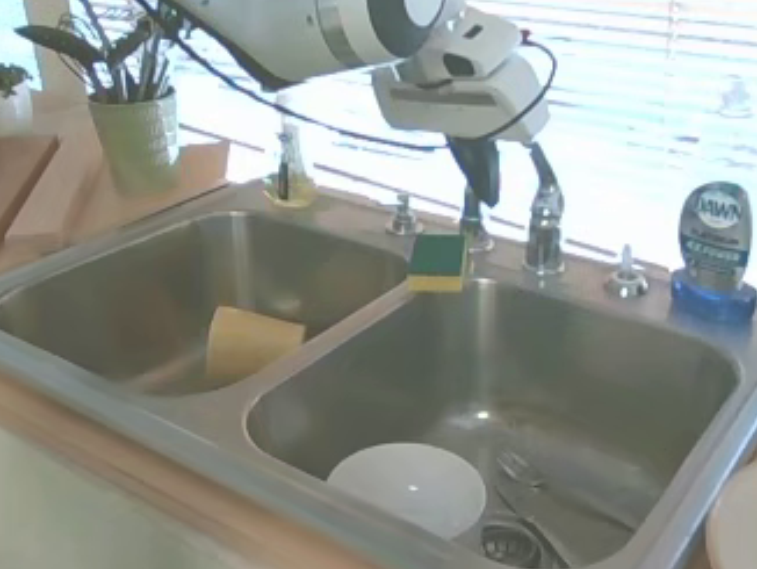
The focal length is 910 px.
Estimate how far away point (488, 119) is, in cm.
85.2
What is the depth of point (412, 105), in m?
0.916
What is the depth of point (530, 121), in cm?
82.8
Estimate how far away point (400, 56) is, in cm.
73.5
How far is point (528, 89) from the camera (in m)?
0.822
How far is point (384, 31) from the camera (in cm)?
71.0
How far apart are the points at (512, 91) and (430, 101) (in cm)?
11.0
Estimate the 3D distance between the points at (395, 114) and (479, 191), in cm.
11.8
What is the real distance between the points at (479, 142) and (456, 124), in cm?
3.0
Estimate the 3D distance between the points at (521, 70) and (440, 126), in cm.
12.2
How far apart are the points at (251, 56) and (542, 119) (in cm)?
26.5
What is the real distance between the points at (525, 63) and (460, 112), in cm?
8.4
